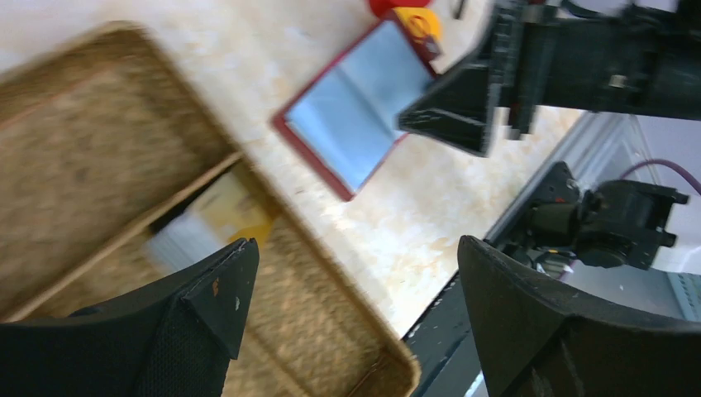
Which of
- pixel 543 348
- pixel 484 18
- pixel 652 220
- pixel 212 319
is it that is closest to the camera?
pixel 543 348

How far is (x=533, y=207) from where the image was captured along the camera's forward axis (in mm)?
465

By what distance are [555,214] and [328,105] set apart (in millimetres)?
306

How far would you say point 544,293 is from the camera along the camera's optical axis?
0.282 ft

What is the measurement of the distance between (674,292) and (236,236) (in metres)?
0.817

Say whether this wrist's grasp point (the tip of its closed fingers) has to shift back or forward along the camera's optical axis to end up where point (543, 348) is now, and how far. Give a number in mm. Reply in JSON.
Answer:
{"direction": "back", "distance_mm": 68}

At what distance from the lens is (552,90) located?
0.232 meters

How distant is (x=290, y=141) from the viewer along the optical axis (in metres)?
0.318

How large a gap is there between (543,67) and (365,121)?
0.537 ft

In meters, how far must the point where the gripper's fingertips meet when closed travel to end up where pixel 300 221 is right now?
0.122

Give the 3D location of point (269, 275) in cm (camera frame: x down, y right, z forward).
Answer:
(6.8, -7.6, 31.4)

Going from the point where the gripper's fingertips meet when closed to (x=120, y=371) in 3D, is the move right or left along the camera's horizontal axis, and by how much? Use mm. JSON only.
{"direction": "left", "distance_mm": 43}

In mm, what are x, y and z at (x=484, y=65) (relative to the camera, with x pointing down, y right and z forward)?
(-85, 82, 228)

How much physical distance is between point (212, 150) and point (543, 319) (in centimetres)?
27.0

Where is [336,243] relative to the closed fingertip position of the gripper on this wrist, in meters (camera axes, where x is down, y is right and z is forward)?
(0.024, -0.019, 0.196)

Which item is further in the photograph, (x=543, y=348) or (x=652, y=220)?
(x=652, y=220)

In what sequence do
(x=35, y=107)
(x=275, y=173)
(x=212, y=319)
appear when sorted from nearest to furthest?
(x=212, y=319)
(x=35, y=107)
(x=275, y=173)

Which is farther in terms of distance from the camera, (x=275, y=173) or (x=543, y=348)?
(x=275, y=173)

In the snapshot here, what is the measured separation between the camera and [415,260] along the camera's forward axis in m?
0.391

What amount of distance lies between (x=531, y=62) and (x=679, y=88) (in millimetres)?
81

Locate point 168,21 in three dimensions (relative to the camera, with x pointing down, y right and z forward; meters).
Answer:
(-0.137, -0.145, 0.273)

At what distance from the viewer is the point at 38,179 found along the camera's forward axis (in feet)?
0.775

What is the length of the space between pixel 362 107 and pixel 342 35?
7.4 centimetres

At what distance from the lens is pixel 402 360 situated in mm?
334

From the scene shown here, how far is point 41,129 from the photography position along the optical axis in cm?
23.7

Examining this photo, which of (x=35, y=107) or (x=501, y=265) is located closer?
(x=501, y=265)

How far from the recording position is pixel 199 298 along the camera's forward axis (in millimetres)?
95
